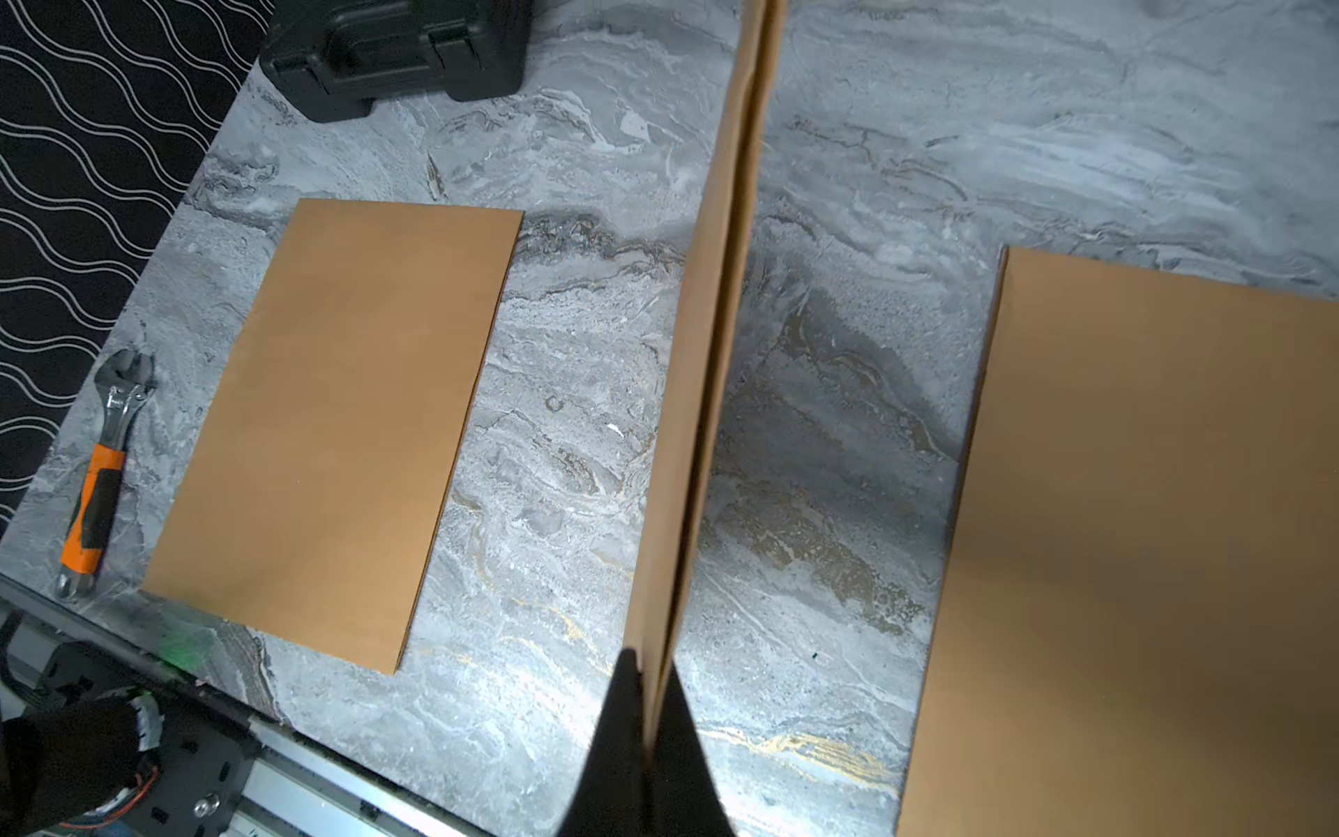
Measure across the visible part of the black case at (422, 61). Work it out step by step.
Physical span ≈ 23.7 cm
Edges: (259, 61), (524, 61)
Span in the image = 524 - 259 = 265 px
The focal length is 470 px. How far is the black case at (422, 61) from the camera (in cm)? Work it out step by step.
Depth = focal length * physical span / span in the image = 470 * 23.7 / 265 = 42.0 cm
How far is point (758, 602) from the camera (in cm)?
28.8
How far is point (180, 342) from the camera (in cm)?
43.7
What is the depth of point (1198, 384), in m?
0.272
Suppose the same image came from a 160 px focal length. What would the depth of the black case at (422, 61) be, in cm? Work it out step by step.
Depth = focal length * physical span / span in the image = 160 * 23.7 / 265 = 14.3 cm
